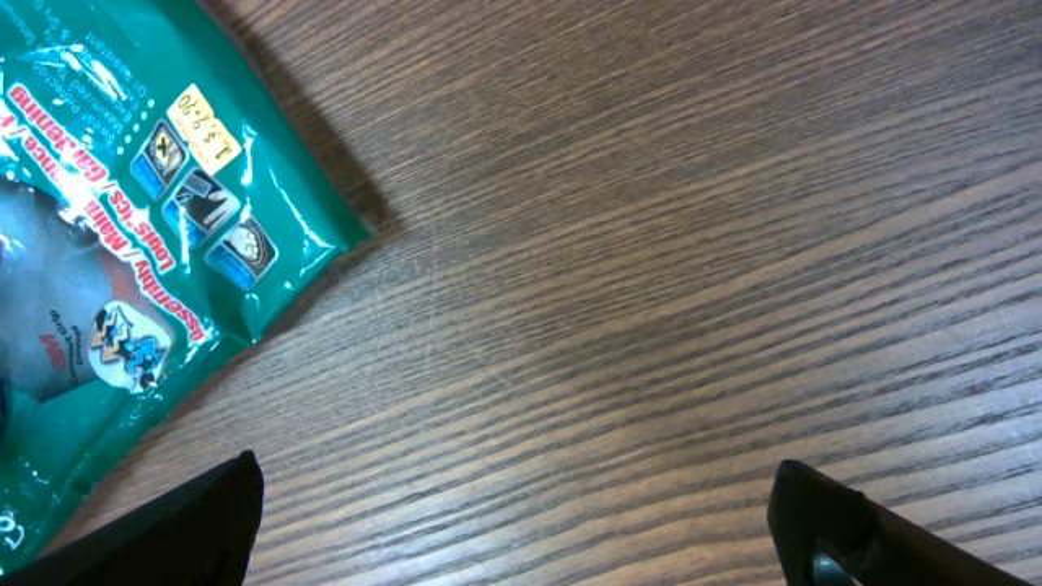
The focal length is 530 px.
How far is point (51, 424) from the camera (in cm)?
18.0
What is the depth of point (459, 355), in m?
0.158
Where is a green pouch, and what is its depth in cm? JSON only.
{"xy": [175, 217], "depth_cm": 14.7}
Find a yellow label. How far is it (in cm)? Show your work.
Location: (215, 147)
Endpoints: (178, 98), (226, 164)
Size in pixels = sqrt((226 - 178)^2 + (164 - 98)^2) = 82 px
True size: about 2.2 cm
Distance from the camera = focal length * true size / size in pixels = 530 * 2.2 / 82 = 14.2 cm
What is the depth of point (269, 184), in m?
0.142
